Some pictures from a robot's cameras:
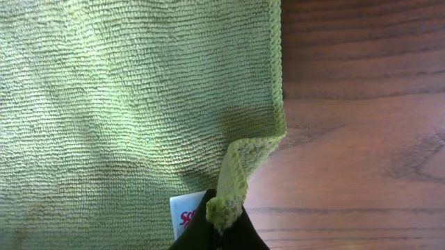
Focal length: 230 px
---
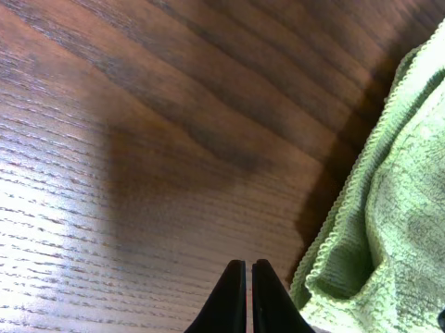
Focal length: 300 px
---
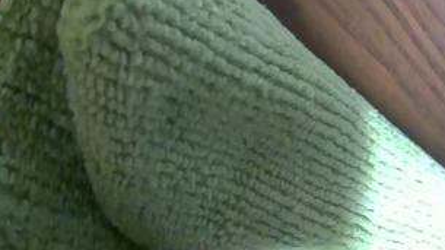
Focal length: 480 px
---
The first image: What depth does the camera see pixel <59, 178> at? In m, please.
0.125 metres
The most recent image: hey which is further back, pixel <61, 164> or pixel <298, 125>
Pixel <298, 125>
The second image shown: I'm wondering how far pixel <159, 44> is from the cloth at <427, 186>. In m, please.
0.131 metres
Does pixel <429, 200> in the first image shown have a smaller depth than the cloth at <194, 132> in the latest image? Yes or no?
No
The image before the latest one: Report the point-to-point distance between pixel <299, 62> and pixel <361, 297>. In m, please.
0.096 metres
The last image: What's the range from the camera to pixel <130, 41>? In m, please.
0.068 metres
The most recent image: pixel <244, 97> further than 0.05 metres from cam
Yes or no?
Yes
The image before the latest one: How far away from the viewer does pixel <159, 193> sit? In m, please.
0.117 metres
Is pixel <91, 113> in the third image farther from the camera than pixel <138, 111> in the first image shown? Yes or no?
No
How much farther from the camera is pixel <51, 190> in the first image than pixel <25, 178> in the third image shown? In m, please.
0.060 metres
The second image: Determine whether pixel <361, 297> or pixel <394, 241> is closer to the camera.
Pixel <361, 297>
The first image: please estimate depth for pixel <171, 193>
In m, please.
0.124 metres
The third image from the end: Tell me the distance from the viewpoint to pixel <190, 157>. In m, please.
0.115 metres
